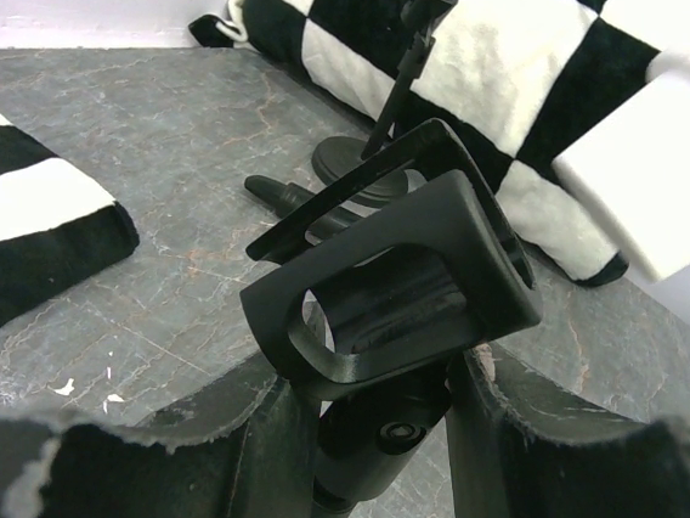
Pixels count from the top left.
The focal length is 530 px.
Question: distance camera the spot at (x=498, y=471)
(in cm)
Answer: about 6.9 cm

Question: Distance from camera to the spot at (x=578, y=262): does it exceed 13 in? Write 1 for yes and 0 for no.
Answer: 1

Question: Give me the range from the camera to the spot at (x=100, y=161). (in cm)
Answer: about 44.2 cm

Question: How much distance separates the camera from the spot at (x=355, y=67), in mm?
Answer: about 609 mm

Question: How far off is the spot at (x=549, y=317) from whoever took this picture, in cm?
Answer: about 52.5 cm

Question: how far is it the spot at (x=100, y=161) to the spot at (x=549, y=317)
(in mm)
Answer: about 440 mm

